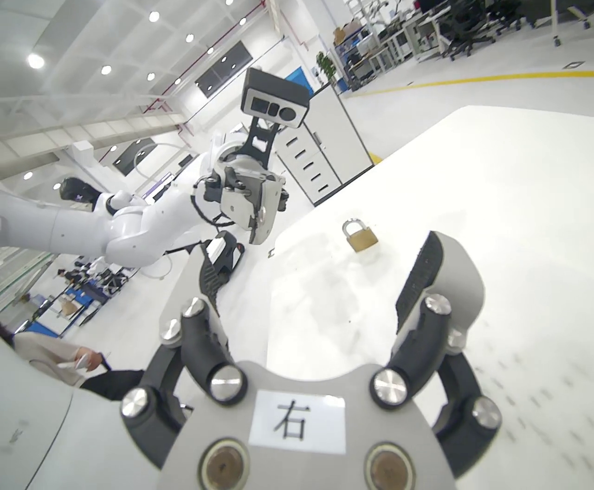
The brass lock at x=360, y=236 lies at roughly 0.4 m from the camera.
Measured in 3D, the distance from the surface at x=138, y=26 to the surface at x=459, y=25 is 5.4 m.
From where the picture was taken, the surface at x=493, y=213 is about 0.3 m away.
